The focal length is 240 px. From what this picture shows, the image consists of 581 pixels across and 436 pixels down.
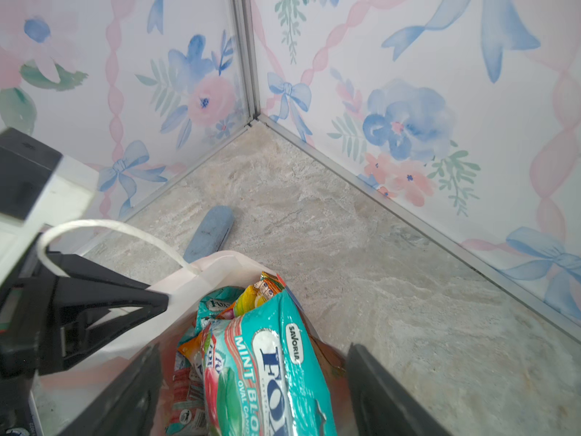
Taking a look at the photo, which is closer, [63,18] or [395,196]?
[63,18]

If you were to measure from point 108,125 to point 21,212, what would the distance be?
1.472ft

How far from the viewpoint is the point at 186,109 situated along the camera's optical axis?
567mm

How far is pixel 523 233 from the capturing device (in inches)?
17.47

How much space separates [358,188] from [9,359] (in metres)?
0.580

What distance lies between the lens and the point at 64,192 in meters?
0.110

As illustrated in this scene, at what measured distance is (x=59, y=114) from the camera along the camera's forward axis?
37.2cm

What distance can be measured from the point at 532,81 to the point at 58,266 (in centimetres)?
50.6

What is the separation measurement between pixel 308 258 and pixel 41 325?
412mm

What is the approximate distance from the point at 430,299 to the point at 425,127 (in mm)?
273

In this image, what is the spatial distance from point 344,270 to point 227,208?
26.1 cm

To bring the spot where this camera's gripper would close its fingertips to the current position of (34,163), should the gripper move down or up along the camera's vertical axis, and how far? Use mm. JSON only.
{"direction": "up", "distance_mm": 75}

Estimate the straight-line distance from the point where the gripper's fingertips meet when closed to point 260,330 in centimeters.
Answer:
9.9

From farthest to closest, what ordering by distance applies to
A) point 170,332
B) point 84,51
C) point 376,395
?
1. point 84,51
2. point 170,332
3. point 376,395

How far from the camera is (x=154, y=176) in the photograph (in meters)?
0.596

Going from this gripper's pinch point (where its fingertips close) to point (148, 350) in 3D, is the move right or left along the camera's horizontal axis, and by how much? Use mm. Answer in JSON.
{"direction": "left", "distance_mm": 31}

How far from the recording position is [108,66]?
15.51 inches

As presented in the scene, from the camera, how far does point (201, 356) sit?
231 millimetres

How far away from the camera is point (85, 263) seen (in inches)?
6.36

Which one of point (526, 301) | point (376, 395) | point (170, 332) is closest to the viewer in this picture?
point (376, 395)

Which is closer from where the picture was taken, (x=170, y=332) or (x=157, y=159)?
(x=170, y=332)

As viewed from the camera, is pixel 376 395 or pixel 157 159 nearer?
pixel 376 395

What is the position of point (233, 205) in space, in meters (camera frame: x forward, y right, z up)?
(0.548, -0.134, 0.026)

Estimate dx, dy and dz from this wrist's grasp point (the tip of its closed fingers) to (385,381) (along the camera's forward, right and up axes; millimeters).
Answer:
(-17, 42, 6)

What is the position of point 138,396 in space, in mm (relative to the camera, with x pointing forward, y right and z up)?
(61, -42, -46)

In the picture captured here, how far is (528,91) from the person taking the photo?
1.110 ft

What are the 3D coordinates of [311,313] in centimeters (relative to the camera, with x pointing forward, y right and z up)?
(44.4, 3.3, -15.8)
